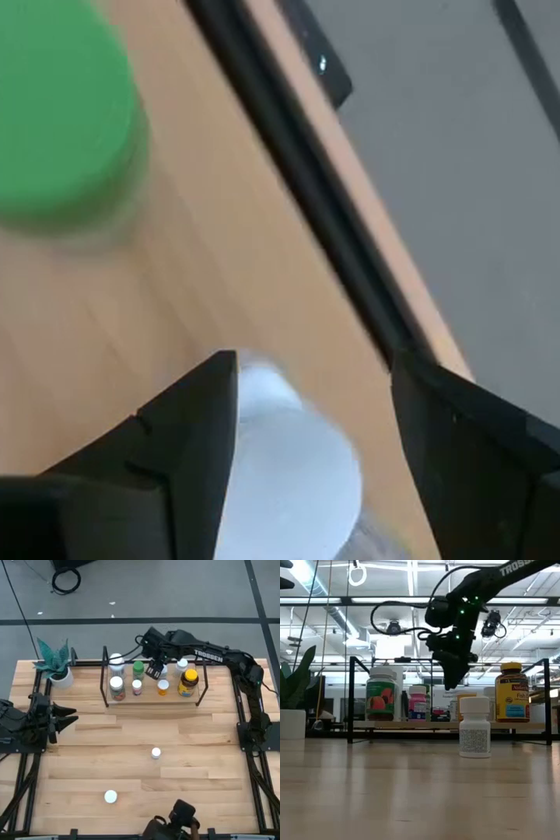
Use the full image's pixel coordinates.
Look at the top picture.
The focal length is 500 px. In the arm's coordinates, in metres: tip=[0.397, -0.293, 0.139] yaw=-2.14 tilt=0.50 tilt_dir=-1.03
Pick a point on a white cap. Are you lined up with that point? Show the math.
White cap: pixel (293, 466)
Spot straight below the gripper: (247, 349)
Offset right in the image ≈ -0.004 m
Offset up in the image ≈ -0.023 m
Image right, in the arm's axes = (cos(yaw), sin(yaw)) = (cos(-2.14), sin(-2.14)) = (-0.539, -0.842)
Image up, in the arm's axes = (-sin(yaw), cos(yaw)) = (0.842, -0.539)
Move = offset right · image right + offset up · image up = -0.004 · (-0.539, -0.842) + (-0.023) · (0.842, -0.539) = (-0.017, 0.016) m
Goal = tip + move = (0.397, -0.293) + (-0.017, 0.016) = (0.380, -0.277) m
Length of the move = √((-0.017)² + 0.016²) = 0.023 m
Lined up (within 0.02 m)? 0.023 ≥ 0.02, so no
